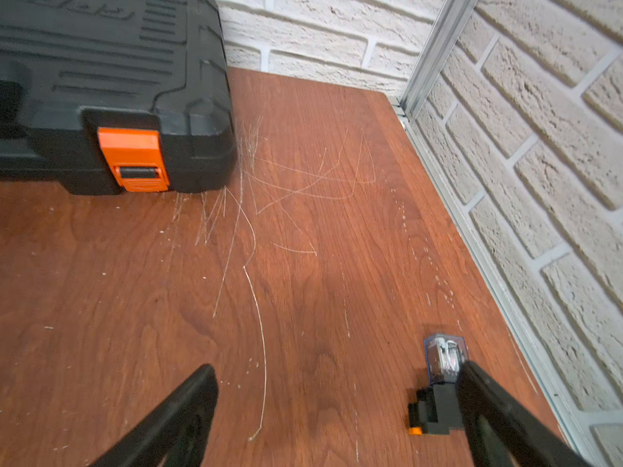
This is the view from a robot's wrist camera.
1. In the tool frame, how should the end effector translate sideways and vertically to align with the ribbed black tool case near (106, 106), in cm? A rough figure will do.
left 15 centimeters and up 8 centimeters
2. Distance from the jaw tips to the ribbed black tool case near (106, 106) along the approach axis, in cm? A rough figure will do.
12 centimeters
